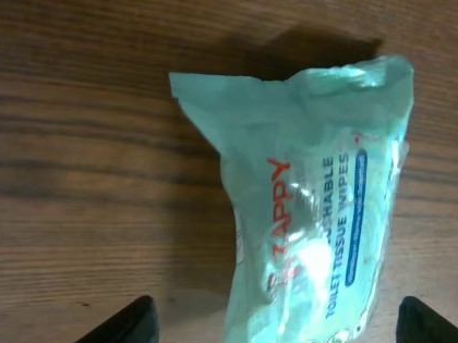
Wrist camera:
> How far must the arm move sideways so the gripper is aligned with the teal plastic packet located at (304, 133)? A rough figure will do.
Right: 1 centimeter.
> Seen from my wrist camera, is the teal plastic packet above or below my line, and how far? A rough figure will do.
Up: 4 centimeters.
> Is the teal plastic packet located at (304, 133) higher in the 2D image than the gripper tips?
Yes.
